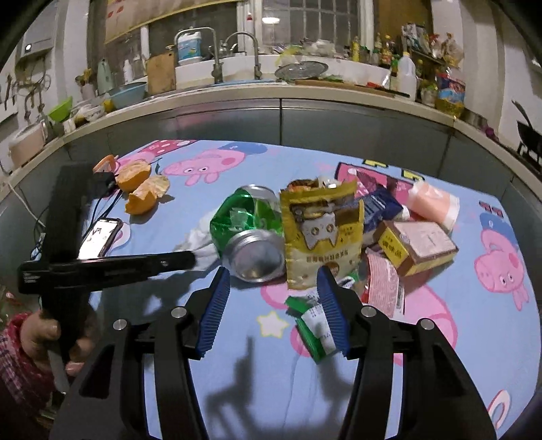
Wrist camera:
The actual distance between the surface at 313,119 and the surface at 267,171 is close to 16.1 inches.
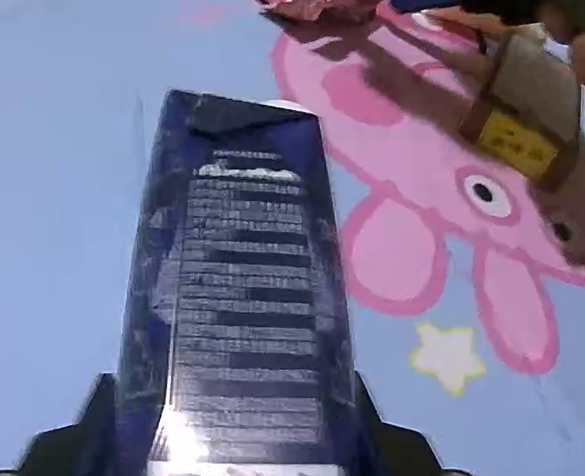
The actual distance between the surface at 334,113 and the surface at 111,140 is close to 4.0 inches.
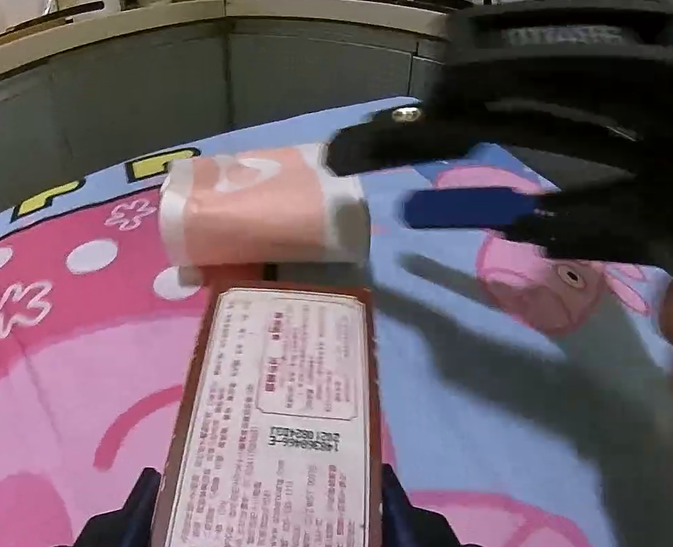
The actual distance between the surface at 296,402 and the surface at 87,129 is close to 26.0 inches.
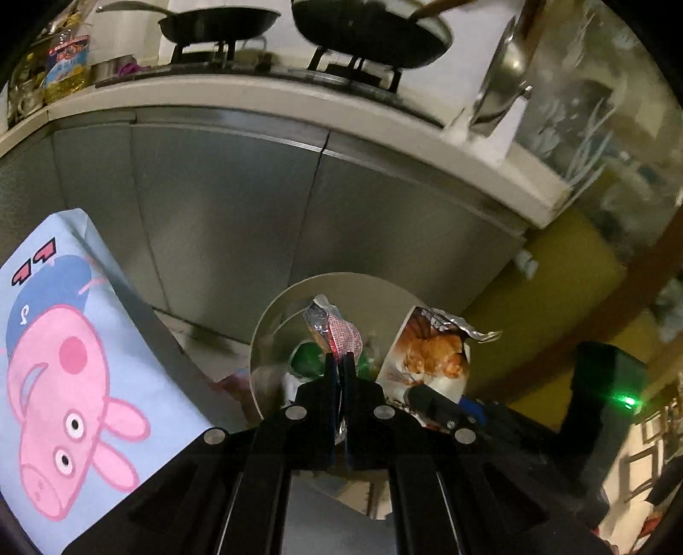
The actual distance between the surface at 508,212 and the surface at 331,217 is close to 11.4 inches.
